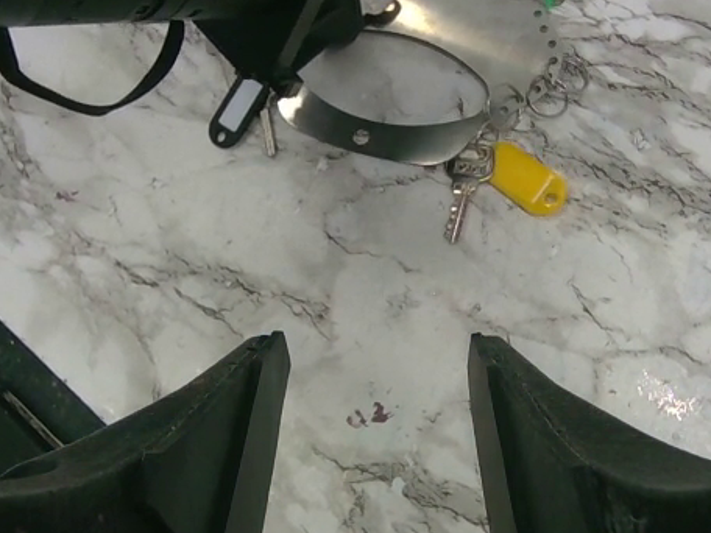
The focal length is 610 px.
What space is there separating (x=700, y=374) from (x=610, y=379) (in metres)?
0.039

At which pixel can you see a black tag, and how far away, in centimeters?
[237, 111], 33.2 centimeters

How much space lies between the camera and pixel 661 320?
10.55 inches

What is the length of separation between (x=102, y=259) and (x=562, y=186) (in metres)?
0.248

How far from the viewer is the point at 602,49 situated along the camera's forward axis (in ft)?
0.999

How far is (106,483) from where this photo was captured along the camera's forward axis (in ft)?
0.216

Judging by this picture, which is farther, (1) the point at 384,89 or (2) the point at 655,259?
(1) the point at 384,89

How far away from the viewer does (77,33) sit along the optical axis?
1.273ft

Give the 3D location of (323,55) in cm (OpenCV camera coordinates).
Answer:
(-1.7, -11.7, 34.1)

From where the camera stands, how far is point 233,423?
0.107 meters

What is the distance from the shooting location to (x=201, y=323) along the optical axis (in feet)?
1.059

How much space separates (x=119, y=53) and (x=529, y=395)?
35.9cm

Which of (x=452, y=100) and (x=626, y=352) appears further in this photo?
(x=452, y=100)

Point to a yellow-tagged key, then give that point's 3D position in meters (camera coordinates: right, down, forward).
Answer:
(526, 178), at (0.083, -0.043, 0.291)

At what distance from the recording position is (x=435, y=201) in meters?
0.307

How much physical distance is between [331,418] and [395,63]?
0.189 meters

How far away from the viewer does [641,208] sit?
0.924 feet

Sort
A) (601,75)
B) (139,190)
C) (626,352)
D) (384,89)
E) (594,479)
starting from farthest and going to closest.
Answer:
(139,190)
(384,89)
(601,75)
(626,352)
(594,479)

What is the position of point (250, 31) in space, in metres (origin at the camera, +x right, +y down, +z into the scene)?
(-0.041, -0.093, 0.245)
